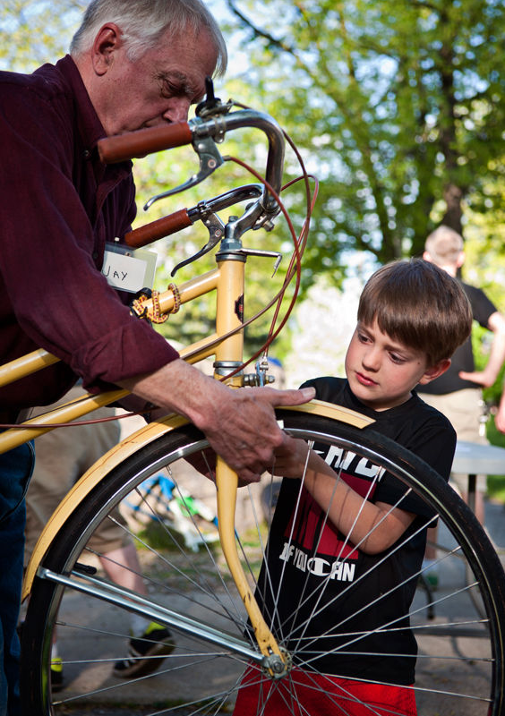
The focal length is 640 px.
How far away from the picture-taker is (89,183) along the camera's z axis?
1497 mm

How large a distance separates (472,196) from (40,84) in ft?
32.9

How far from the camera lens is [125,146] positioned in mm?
1135

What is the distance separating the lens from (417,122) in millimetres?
9915

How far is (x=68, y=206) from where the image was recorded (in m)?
1.22

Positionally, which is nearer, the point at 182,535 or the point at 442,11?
the point at 182,535

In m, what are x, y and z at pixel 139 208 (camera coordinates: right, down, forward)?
(-1.97, -2.61, 11.13)

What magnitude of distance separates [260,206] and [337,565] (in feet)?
2.86

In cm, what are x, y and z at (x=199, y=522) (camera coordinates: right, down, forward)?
(-37, 115, 450)

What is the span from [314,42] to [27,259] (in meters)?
10.6

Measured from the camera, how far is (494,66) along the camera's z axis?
28.8 feet

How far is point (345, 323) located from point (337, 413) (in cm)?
628

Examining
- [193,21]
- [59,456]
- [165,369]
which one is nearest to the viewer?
[165,369]

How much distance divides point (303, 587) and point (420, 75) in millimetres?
9556

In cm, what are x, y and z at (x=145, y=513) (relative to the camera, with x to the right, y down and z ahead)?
(-73, 106, 437)

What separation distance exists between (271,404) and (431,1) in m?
9.84

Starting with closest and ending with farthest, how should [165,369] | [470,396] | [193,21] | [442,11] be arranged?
[165,369] < [193,21] < [470,396] < [442,11]

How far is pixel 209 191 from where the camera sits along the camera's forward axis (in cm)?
1198

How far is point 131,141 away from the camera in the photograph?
1.14 metres

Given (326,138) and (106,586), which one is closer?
(106,586)

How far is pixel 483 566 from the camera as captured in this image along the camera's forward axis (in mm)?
1337

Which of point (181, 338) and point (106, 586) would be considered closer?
point (106, 586)

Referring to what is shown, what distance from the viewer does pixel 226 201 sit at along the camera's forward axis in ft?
4.98
